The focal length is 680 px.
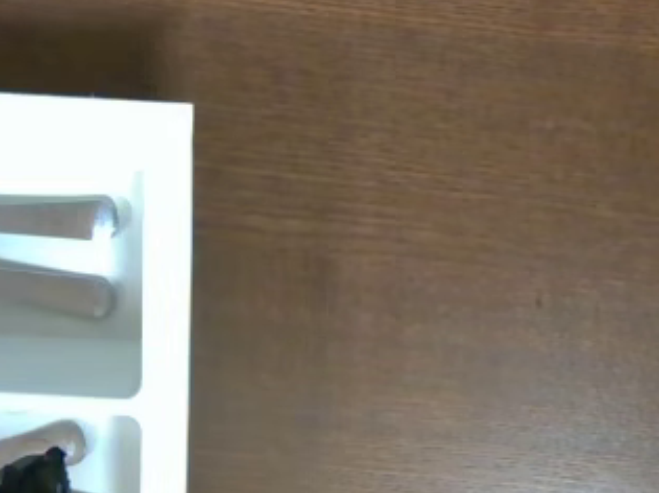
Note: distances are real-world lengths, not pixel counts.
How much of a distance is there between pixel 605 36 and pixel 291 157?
15.1cm

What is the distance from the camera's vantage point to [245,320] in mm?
318

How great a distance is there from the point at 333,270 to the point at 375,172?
49 mm

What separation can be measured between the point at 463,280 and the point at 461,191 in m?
0.041

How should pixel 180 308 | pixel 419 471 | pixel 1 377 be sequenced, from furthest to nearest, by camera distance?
1. pixel 419 471
2. pixel 1 377
3. pixel 180 308

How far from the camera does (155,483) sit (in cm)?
27.8

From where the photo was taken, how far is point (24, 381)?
0.964 feet

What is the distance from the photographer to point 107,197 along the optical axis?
0.316 metres

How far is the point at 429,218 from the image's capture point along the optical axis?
0.307m

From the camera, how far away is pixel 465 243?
30.7 cm

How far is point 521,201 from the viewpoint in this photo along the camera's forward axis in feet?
0.995

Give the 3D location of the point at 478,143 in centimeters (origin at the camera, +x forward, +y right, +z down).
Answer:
(30.3, 6.8, -4.7)

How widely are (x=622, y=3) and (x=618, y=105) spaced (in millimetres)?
45

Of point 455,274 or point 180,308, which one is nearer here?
point 180,308

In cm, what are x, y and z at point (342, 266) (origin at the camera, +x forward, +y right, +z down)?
(31.2, 0.7, 0.9)

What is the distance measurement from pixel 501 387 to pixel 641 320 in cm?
7.2

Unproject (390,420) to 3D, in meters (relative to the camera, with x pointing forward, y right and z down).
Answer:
(0.317, 0.029, 0.082)

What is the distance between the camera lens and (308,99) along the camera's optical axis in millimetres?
307

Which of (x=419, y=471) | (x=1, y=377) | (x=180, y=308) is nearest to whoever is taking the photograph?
(x=180, y=308)

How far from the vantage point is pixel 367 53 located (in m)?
0.303

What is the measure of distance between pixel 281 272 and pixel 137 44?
0.396ft

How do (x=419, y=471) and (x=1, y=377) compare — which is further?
(x=419, y=471)
